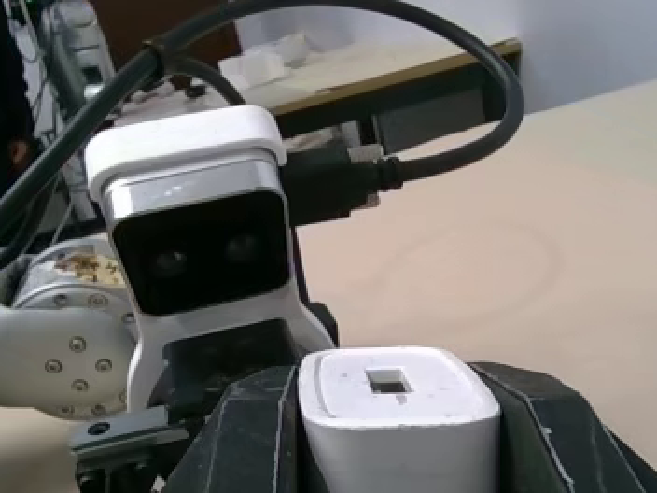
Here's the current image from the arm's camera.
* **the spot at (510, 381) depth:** 84 millimetres
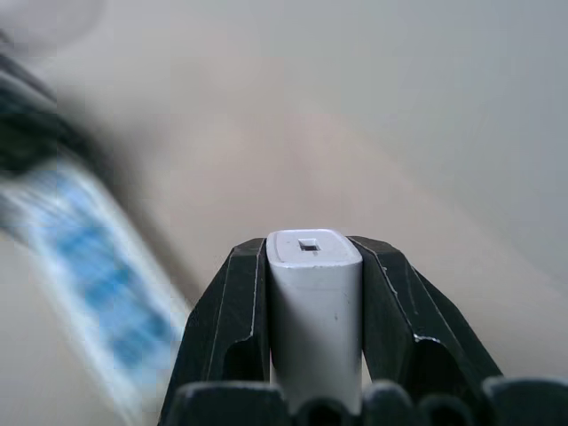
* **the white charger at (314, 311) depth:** 76 millimetres
